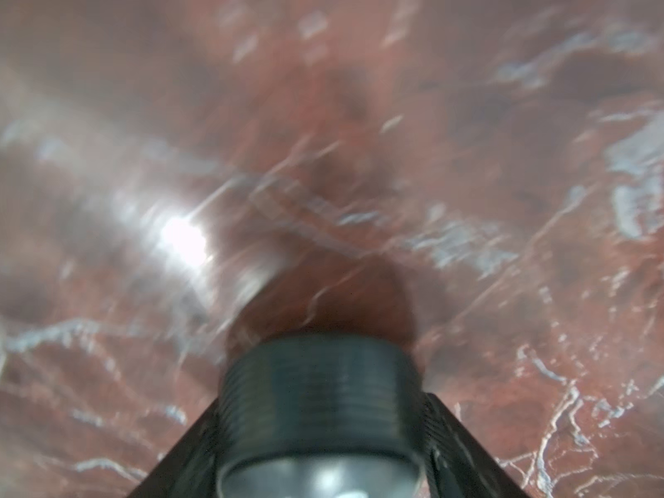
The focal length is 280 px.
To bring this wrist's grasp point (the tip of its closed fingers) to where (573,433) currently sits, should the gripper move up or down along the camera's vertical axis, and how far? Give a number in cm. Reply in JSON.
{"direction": "down", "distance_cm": 2.1}

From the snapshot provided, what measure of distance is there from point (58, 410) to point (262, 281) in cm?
8.5

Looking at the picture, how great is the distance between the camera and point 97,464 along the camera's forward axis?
0.104m

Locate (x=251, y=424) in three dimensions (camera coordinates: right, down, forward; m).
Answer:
(-0.019, 0.039, 0.066)

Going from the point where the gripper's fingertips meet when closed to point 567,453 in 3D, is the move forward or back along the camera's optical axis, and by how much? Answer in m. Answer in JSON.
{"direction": "forward", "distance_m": 0.029}

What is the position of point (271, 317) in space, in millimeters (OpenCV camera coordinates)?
(-18, 18, 80)

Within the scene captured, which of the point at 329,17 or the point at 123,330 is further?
the point at 123,330

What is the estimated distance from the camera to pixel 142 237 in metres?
0.067

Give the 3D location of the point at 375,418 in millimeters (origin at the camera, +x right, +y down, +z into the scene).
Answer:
(10, 38, 68)

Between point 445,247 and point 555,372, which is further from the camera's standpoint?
point 555,372

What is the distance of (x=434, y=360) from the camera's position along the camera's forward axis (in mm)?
93

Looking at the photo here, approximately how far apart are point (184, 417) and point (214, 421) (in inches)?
1.02

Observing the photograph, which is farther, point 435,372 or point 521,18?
point 435,372

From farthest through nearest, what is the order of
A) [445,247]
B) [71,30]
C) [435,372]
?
1. [435,372]
2. [445,247]
3. [71,30]

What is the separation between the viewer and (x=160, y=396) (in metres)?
0.090

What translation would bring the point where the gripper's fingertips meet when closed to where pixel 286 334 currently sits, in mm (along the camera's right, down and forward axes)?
(-11, -26, -12)

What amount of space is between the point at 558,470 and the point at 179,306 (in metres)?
0.175

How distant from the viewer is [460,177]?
0.067m

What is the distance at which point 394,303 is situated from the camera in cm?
8.1

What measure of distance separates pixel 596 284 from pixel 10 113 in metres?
0.149

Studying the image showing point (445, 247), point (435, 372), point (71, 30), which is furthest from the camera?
point (435, 372)

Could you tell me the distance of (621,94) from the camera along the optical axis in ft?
0.201

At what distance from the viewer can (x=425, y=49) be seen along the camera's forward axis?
0.180 feet

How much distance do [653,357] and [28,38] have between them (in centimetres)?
18.8

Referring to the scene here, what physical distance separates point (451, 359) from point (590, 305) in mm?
44

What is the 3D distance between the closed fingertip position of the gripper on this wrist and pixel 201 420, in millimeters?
39

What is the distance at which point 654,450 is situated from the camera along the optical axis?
12.8cm
